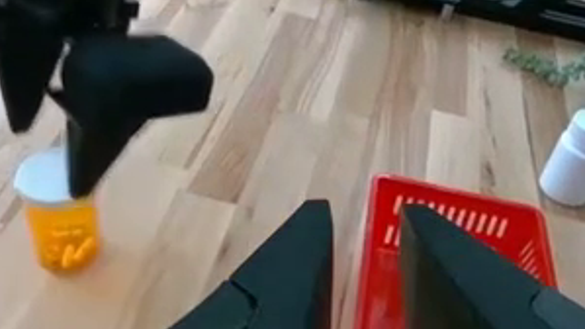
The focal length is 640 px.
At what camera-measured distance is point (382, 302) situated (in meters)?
0.41

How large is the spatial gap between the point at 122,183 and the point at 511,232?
0.887 feet

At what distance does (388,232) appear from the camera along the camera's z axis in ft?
1.41

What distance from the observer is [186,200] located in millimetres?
453

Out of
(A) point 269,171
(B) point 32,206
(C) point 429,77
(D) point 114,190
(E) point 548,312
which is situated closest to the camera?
(E) point 548,312

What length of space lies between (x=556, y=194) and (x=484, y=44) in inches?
9.38

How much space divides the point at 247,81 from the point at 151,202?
0.17m

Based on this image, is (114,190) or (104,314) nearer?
(104,314)

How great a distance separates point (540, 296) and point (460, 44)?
25.04 inches

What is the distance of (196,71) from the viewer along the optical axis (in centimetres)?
29.0

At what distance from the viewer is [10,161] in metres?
0.46

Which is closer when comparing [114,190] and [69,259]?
[69,259]

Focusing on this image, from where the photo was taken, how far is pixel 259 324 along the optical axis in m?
0.07

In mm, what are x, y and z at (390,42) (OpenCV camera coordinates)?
(103, -128, 656)

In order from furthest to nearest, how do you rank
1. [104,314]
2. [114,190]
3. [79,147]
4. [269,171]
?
[269,171]
[114,190]
[104,314]
[79,147]

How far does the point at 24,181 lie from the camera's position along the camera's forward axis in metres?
0.36

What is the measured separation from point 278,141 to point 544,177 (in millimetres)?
217

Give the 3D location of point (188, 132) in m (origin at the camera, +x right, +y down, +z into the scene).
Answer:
(-0.082, -0.026, 0.507)

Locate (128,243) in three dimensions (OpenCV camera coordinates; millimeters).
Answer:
(-106, 51, 419)

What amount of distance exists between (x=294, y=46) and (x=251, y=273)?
561mm

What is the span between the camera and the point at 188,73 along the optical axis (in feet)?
0.94

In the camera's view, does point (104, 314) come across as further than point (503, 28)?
No

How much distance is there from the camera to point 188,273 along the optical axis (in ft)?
1.34
